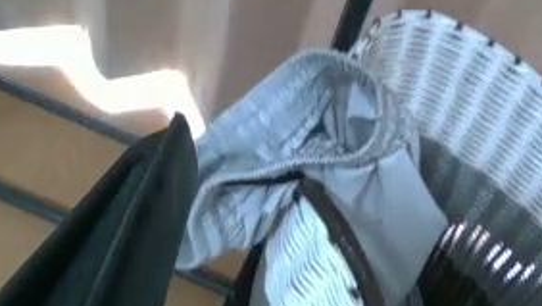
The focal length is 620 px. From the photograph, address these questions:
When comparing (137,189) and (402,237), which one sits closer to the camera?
(137,189)

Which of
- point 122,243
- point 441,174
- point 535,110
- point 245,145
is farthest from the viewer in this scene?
point 441,174

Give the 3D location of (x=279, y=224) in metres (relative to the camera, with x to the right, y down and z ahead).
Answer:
(0.008, 0.049, 0.429)

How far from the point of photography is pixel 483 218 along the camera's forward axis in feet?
2.288

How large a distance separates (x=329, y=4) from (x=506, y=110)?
283mm

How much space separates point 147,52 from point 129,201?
784mm

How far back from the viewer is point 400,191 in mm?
415

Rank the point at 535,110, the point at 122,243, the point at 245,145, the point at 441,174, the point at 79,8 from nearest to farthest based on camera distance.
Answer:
1. the point at 122,243
2. the point at 245,145
3. the point at 535,110
4. the point at 441,174
5. the point at 79,8

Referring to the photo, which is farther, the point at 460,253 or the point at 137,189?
the point at 460,253

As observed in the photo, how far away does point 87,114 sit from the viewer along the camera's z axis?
926mm

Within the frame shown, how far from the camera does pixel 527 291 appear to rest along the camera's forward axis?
674mm

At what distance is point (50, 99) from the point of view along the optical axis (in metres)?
0.928

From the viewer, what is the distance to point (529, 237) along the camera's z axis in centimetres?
64.4

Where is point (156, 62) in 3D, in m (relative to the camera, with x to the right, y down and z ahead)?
(-0.157, -0.128, 0.938)

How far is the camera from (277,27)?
0.850 meters

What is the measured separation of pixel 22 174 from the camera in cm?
86.4

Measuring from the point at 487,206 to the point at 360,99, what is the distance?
1.213 feet

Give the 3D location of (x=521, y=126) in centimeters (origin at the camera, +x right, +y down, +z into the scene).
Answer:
(25.0, -2.7, 59.3)

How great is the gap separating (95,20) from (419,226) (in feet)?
2.133

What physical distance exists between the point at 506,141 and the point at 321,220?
32.1cm

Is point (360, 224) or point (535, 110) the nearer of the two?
point (360, 224)

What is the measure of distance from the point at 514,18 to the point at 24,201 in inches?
25.21

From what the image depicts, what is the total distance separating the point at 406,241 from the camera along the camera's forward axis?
0.453m
